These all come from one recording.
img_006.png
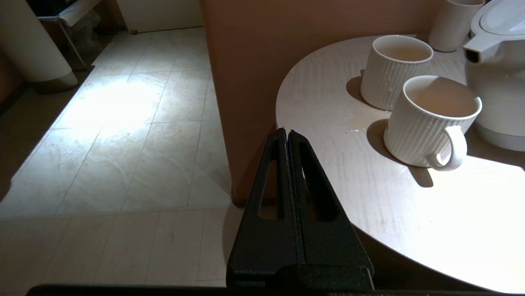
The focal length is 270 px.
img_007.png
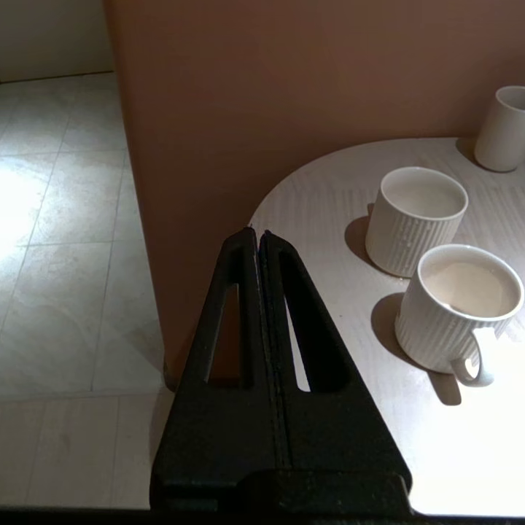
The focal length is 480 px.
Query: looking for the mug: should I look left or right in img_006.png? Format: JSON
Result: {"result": "right"}
